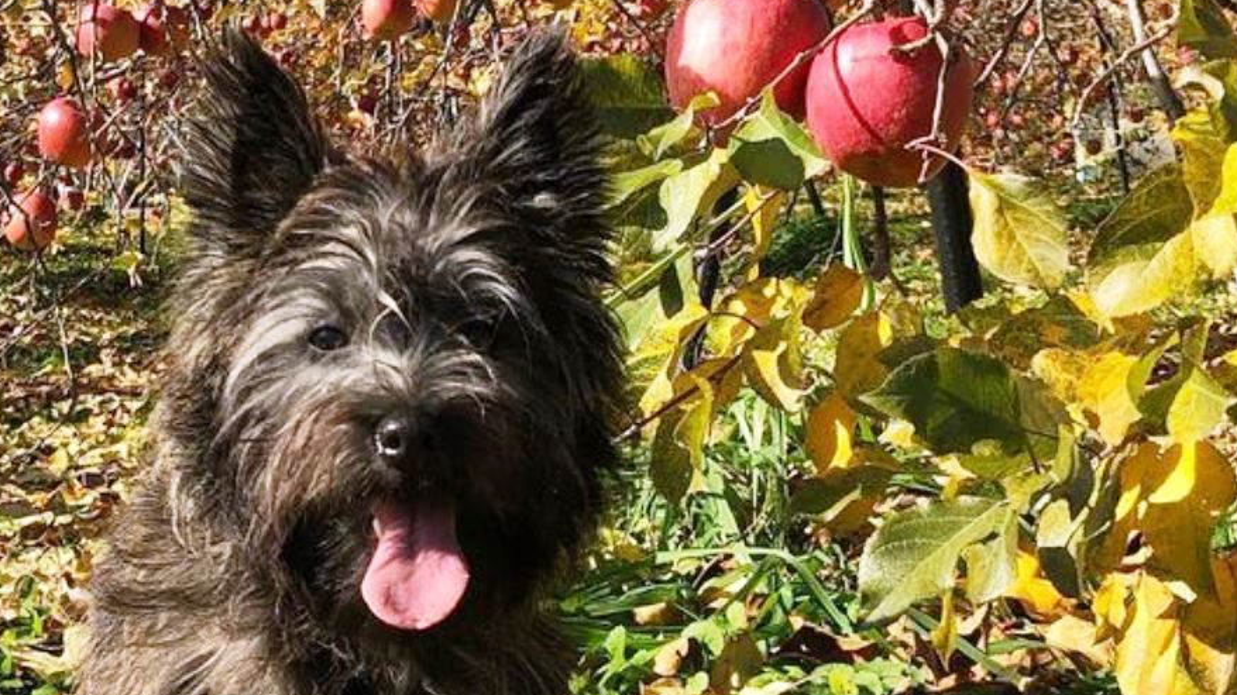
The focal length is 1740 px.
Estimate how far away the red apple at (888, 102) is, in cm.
170.8
